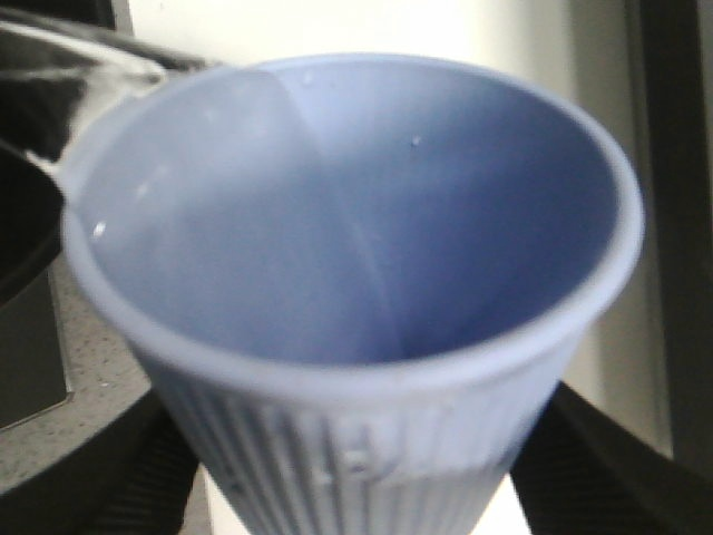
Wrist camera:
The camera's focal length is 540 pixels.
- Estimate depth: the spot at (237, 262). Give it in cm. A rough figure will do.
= 11
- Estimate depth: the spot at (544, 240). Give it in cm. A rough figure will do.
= 10
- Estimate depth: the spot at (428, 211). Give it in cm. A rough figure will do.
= 12
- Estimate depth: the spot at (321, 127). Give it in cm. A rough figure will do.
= 11
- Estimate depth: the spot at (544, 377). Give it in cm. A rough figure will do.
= 7
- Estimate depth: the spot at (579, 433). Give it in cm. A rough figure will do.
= 8
